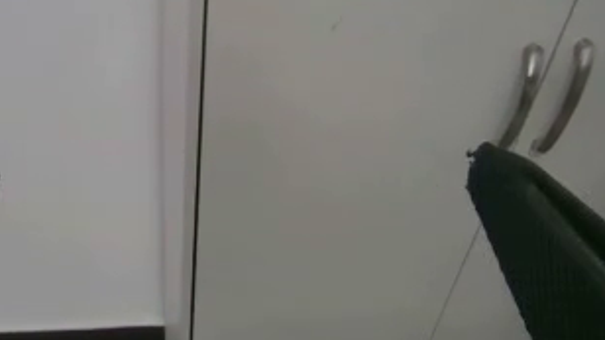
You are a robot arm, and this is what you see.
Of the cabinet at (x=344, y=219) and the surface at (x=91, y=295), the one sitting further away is the surface at (x=91, y=295).
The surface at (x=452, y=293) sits 55.3 cm from the camera.
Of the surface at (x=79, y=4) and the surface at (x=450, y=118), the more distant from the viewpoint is the surface at (x=79, y=4).
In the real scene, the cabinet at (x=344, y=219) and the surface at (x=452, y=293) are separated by 14.3 cm, point to point.
